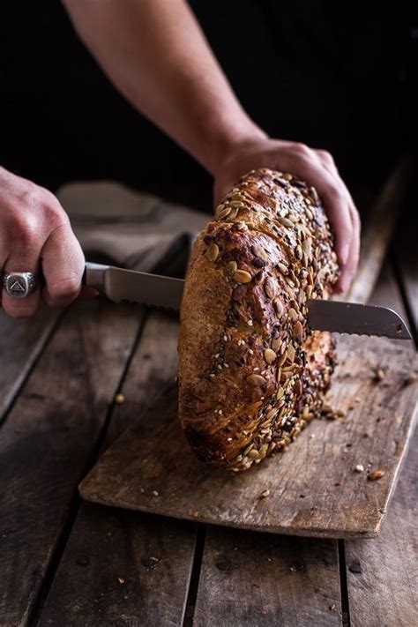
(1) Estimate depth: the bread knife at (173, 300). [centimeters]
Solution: 77.9 centimetres.
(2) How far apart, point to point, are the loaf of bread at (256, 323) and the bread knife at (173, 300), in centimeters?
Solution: 9.1 centimetres.
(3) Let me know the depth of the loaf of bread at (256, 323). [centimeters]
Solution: 70.8 centimetres.
